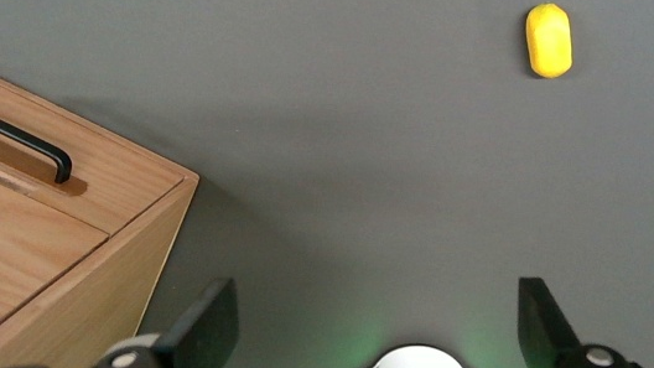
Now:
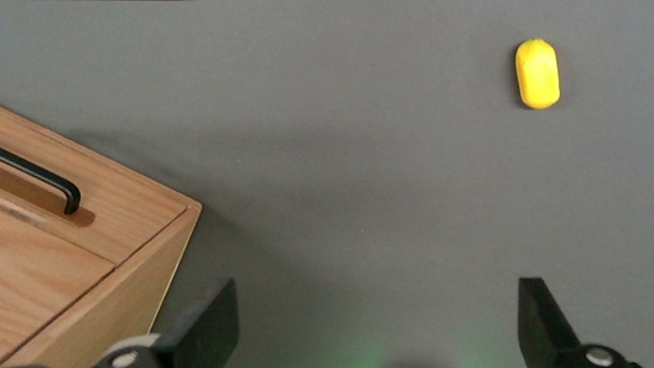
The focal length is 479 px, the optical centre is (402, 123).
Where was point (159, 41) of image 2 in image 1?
[152, 4]
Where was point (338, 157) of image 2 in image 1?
[340, 128]
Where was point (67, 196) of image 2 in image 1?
[58, 164]
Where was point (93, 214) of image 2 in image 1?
[85, 184]
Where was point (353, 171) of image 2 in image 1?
[355, 142]
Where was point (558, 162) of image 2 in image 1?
[567, 134]
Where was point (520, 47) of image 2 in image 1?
[532, 11]
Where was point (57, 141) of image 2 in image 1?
[48, 109]
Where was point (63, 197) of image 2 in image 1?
[54, 166]
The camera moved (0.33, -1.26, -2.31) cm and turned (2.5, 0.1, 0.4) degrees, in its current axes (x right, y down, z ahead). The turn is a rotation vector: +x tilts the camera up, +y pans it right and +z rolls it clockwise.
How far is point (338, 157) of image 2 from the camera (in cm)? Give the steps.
Match in image 1: (340, 128)
Lens distortion: small
Corrected for the turn = (340, 128) rotated by (-2.5, -0.1, -0.4) degrees = (339, 149)
Shift in y = 149 − 157 = -8 px, too small to triangulate
Estimated depth ≈ 62.3 cm
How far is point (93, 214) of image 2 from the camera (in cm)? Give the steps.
Match in image 1: (85, 184)
Lens distortion: small
Corrected for the turn = (85, 184) rotated by (-2.5, -0.1, -0.4) degrees = (82, 208)
Shift in x = 82 − 93 = -11 px
Pixels from centre = 82 − 402 = -320 px
Depth = (focal length × move right − pixels from centre × move ahead) / shift = (479 × 0.33 − (-320) × (-2.31)) / (-11) = (158.07 − 739.2) / (-11) = -581.13 / (-11) = 52.8 cm
